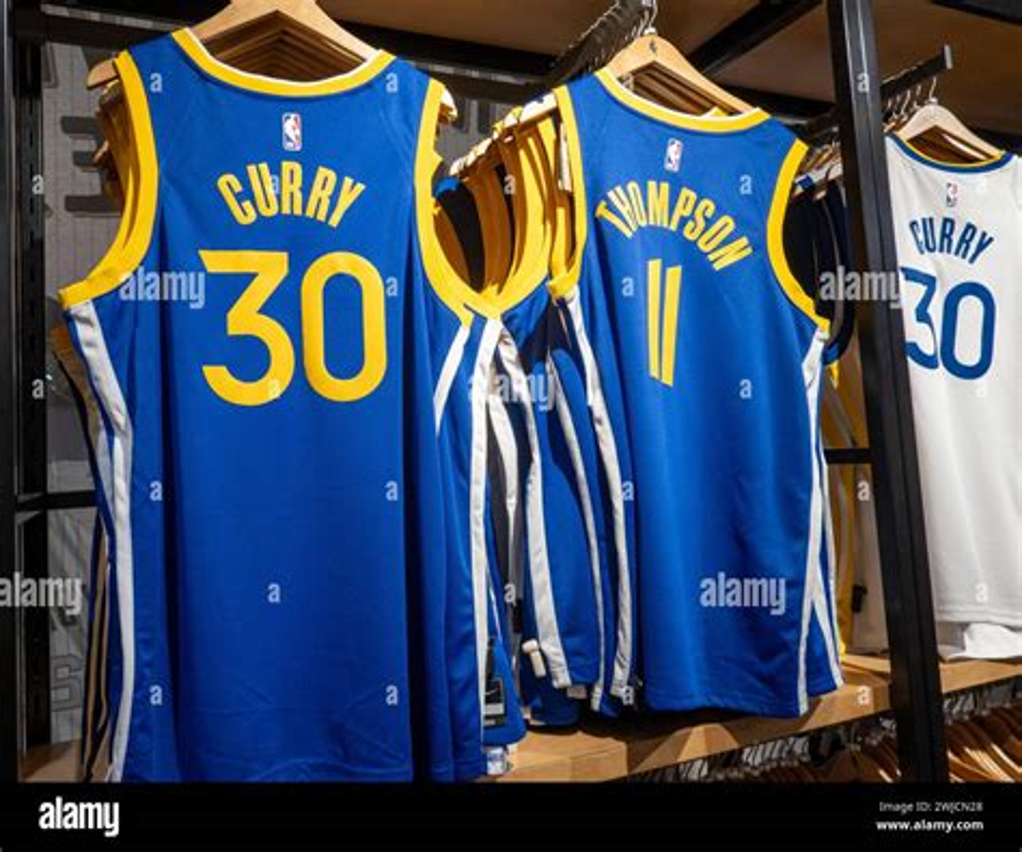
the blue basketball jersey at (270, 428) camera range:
1.2 metres.
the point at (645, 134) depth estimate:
1.4 metres.
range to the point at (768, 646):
1.4 metres.
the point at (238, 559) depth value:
1.2 metres.
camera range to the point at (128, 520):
1.2 metres.
